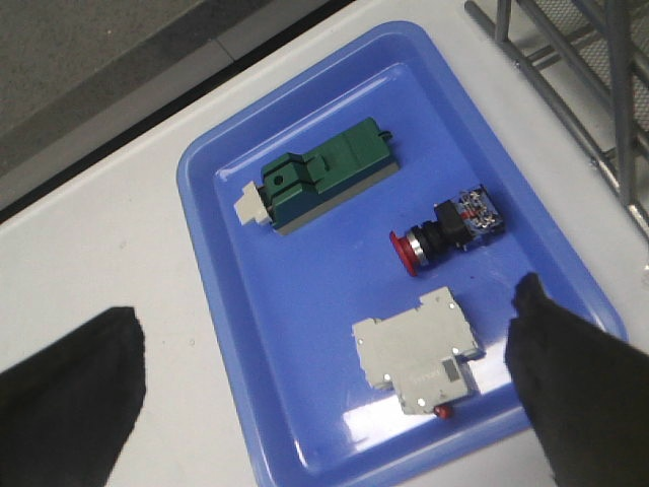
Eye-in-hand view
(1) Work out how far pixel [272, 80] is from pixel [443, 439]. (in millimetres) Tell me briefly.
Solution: Pixel [272, 80] and pixel [443, 439] sit about 362 millimetres from each other.
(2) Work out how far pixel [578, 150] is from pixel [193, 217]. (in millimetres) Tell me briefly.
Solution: Pixel [578, 150] and pixel [193, 217] sit about 323 millimetres from each other.
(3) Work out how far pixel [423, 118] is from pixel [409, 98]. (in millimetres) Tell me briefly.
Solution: Pixel [423, 118] and pixel [409, 98] sit about 25 millimetres from each other.
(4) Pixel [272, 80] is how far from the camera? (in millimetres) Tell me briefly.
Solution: Relative to the camera, pixel [272, 80] sits at a depth of 505 millimetres.
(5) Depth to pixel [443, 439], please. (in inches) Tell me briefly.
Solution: In camera coordinates, pixel [443, 439] has a depth of 12.2 inches.
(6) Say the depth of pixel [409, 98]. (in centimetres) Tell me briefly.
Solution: The distance from the camera to pixel [409, 98] is 43.9 centimetres.
